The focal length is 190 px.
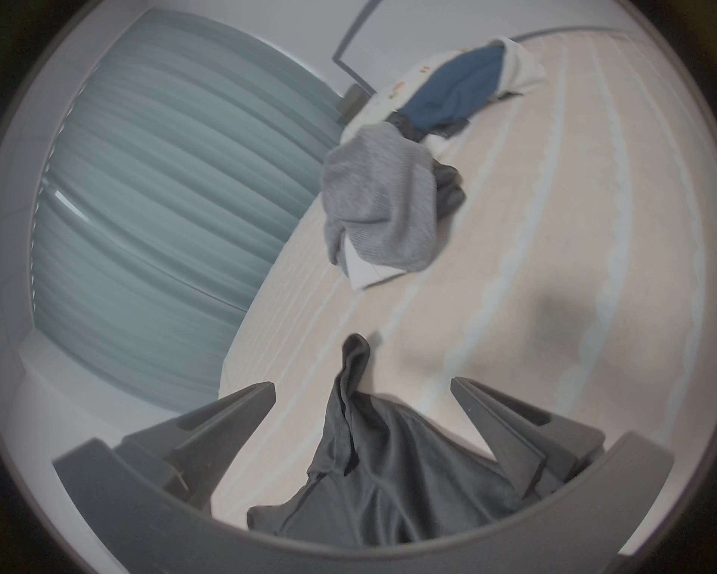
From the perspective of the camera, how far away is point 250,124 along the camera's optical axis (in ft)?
2.925

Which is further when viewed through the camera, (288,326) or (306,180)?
(306,180)

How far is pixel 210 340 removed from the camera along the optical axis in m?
1.301

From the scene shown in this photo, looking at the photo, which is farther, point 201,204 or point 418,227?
point 201,204

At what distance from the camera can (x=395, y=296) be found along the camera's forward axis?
0.205 m

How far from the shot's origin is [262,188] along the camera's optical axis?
1093 millimetres

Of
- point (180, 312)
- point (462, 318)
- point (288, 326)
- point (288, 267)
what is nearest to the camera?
point (462, 318)

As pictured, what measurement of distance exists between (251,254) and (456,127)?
133.2 centimetres

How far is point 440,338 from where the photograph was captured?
14.6 centimetres

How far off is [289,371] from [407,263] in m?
0.276

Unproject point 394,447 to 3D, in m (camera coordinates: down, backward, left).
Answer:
(0.123, -0.121, -0.028)

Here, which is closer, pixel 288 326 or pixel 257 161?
pixel 288 326

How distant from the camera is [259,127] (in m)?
0.927

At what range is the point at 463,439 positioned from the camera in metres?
0.096

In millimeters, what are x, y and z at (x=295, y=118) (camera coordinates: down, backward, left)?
(-1126, -991, 413)

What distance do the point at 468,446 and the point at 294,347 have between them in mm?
309

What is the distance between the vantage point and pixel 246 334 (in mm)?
781

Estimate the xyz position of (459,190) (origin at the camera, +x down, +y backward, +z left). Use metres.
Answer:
(-0.110, -0.187, -0.114)

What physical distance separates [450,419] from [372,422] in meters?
0.068

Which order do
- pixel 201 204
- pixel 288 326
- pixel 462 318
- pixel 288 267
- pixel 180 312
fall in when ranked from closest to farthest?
1. pixel 462 318
2. pixel 288 326
3. pixel 288 267
4. pixel 201 204
5. pixel 180 312

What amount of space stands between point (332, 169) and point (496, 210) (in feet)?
0.611

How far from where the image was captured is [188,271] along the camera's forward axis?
42.10 inches

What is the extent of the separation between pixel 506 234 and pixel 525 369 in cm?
10.9
